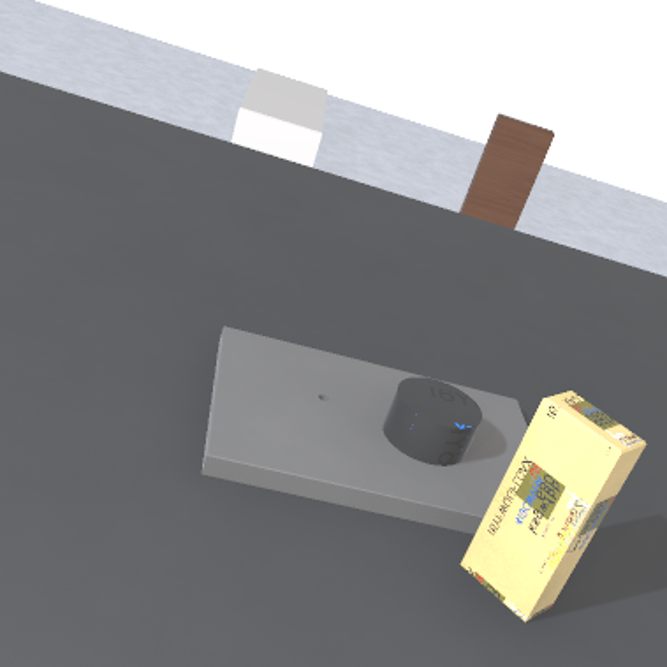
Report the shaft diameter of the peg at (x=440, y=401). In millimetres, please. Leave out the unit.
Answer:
39
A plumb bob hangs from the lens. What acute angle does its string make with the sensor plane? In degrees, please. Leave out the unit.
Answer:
25
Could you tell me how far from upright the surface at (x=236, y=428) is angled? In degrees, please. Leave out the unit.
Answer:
90
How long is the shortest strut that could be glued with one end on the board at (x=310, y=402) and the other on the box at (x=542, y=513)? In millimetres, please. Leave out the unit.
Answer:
11
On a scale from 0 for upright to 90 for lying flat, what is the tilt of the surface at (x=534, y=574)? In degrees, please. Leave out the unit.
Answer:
0
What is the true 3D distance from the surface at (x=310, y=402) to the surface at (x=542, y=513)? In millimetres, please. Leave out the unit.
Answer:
126
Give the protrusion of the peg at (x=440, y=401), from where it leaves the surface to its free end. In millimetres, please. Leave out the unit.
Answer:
20
